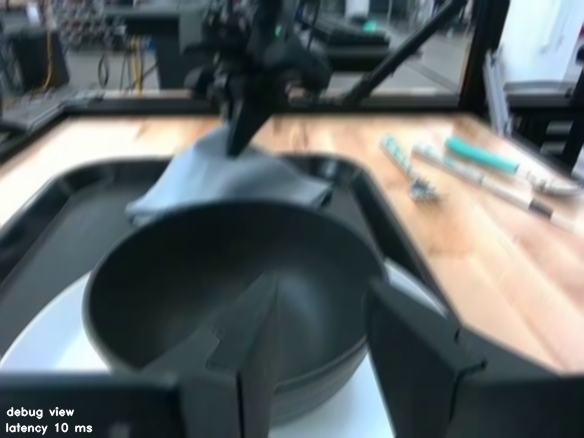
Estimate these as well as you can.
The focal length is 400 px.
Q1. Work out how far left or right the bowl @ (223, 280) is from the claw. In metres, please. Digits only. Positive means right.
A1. -0.05

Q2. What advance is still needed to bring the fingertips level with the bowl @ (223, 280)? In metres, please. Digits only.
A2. 0.15

